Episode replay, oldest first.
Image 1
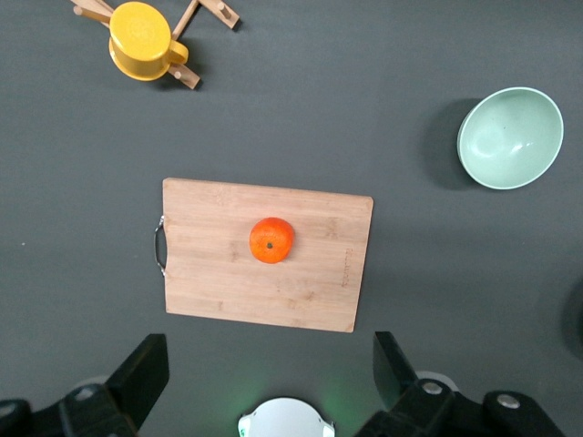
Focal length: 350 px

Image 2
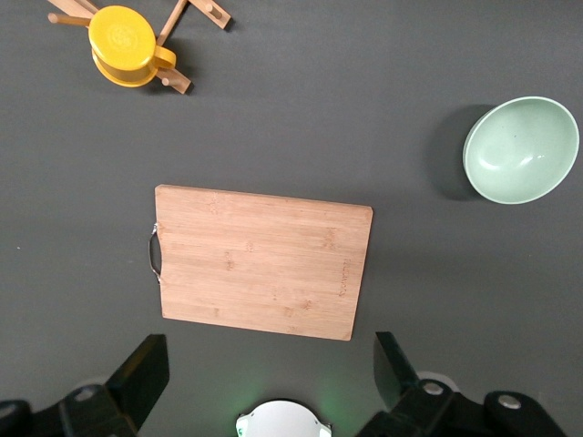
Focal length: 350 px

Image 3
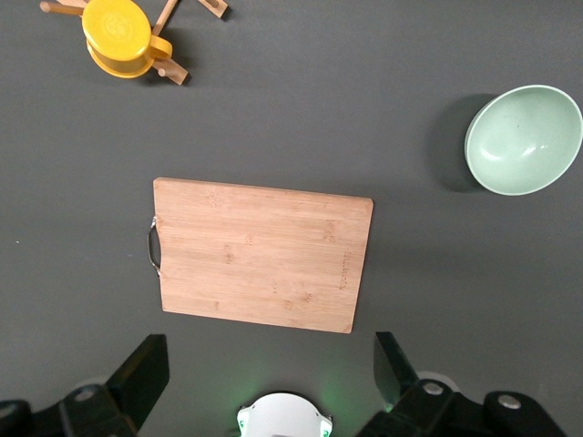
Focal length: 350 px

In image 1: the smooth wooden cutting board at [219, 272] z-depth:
59.6 cm.
